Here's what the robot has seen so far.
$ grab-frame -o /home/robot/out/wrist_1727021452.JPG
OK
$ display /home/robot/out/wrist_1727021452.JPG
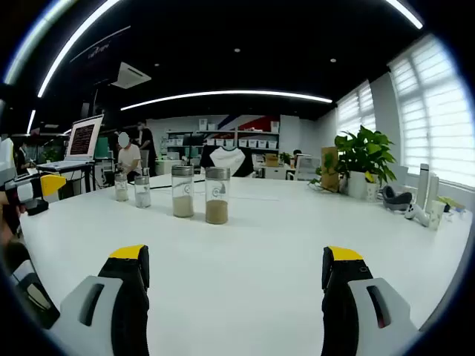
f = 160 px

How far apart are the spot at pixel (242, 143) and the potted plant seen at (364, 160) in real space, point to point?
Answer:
~4619mm
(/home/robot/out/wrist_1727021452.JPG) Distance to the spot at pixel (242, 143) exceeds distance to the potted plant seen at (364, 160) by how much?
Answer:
~4485mm
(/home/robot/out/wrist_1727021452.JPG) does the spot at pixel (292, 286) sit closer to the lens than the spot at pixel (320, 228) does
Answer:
yes
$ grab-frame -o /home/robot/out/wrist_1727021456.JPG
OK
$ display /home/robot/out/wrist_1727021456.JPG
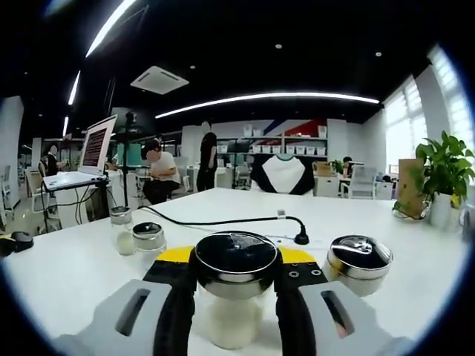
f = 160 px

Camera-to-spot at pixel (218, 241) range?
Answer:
~104mm
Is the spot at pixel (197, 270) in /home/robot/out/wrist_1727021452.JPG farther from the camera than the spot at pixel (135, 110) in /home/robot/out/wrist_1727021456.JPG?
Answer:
no
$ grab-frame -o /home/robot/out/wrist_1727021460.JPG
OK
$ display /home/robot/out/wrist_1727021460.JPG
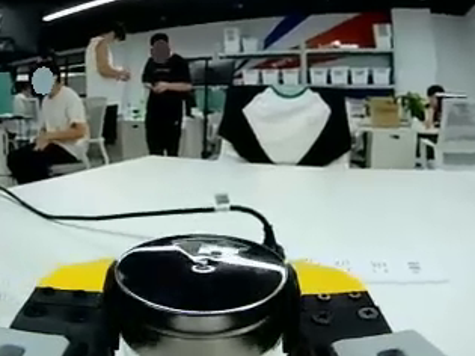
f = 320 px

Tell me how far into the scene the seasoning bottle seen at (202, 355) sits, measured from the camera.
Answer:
~80mm
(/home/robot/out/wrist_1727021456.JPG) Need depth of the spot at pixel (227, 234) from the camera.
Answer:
~115mm
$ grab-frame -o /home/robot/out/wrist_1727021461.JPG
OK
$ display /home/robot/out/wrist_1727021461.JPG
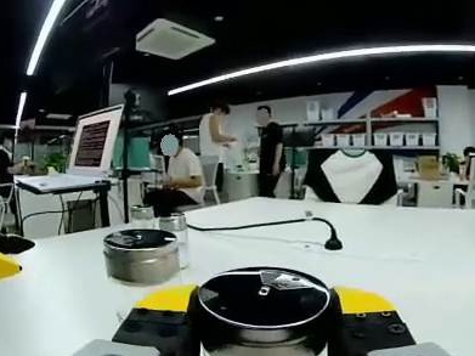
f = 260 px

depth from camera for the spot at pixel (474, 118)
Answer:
~2948mm
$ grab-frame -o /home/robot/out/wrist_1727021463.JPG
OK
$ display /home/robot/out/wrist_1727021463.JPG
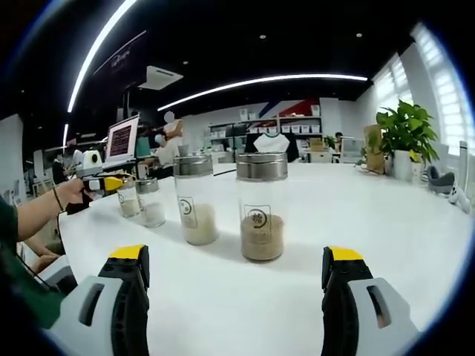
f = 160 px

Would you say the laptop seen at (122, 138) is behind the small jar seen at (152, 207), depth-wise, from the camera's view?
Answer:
yes
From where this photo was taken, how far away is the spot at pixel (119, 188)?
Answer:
~271mm
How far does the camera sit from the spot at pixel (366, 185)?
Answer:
~388mm
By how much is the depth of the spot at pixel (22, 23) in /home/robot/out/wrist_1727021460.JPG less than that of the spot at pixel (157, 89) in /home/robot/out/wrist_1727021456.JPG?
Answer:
1188mm
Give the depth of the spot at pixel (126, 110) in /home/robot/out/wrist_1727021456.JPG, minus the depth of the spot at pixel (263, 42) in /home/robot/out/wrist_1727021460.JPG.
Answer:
-3013mm
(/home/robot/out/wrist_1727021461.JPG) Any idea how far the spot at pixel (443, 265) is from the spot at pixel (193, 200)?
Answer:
~2180mm
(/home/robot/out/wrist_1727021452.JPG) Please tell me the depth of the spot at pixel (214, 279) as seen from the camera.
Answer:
~161mm
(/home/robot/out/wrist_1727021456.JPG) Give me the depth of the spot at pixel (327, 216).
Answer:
~477mm
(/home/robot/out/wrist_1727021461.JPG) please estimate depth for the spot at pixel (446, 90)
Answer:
~3266mm
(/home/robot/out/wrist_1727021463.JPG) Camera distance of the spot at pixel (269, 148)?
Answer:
~1312mm
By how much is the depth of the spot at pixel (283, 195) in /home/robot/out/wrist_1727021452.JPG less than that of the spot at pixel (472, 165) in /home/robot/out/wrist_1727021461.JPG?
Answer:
831mm
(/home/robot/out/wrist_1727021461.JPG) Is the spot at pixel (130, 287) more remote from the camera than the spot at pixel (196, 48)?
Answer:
no
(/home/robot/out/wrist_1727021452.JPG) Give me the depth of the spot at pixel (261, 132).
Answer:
~4859mm
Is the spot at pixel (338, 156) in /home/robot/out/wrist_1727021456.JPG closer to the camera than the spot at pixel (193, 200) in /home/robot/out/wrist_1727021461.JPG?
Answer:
no
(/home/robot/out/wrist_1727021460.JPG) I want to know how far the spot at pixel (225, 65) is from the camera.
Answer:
~3569mm
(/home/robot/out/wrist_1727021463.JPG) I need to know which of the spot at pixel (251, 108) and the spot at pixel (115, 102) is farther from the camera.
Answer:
the spot at pixel (251, 108)
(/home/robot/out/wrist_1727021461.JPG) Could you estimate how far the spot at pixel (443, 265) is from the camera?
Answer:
~309mm
